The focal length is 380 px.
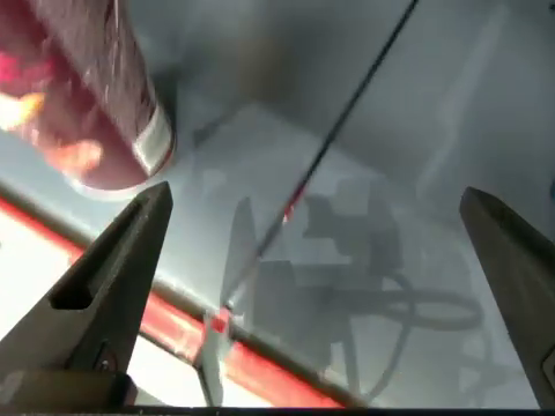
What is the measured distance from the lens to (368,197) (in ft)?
0.767

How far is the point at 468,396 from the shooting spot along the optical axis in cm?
20.4

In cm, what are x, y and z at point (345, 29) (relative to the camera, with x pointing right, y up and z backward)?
(4.9, 13.1, -27.1)

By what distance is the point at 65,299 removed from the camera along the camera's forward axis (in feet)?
0.262

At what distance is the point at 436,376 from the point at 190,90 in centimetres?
22.8

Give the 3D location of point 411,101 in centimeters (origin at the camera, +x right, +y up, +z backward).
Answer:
(9.3, 7.5, -25.8)

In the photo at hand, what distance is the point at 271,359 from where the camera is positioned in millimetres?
203

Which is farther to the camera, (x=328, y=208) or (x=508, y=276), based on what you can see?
(x=328, y=208)

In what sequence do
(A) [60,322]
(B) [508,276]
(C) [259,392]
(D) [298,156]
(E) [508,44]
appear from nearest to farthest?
(A) [60,322], (B) [508,276], (C) [259,392], (D) [298,156], (E) [508,44]

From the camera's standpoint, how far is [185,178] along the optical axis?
0.748 feet

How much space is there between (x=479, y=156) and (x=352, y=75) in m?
0.103

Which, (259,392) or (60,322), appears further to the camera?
(259,392)

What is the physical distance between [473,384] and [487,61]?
8.84 inches

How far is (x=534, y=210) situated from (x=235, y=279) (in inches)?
7.88

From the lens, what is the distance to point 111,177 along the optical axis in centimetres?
19.8

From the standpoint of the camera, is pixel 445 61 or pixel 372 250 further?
pixel 445 61

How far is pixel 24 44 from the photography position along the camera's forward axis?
10.7cm

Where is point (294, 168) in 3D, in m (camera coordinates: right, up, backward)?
(0.011, 0.025, -0.236)

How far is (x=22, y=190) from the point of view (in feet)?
0.717

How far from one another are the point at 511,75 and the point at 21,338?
12.75 inches

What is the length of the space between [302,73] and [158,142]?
0.111 metres

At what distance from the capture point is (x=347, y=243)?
22.4 centimetres

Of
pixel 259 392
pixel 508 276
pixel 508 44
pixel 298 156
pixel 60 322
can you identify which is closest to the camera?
pixel 60 322
